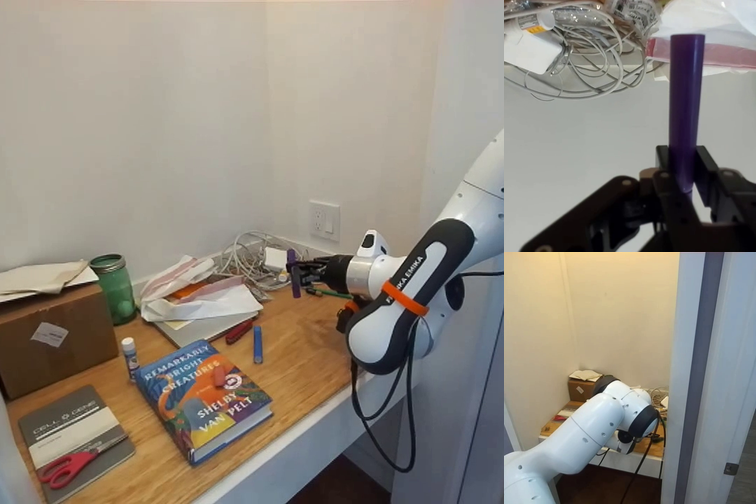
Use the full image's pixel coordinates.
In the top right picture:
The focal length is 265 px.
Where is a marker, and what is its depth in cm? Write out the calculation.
Position in the image: (687, 97)
Endpoints: (669, 113), (699, 115)
Size in the image = sqrt((699 - 669)**2 + (115 - 113)**2) = 30 px
Physical size ~ 1.6 cm
Distance from the camera = focal length * physical size / size in the image = 265 * 1.6 / 30 = 14.1 cm
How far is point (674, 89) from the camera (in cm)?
14.1
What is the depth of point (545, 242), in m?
0.09
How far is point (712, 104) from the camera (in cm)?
54.6
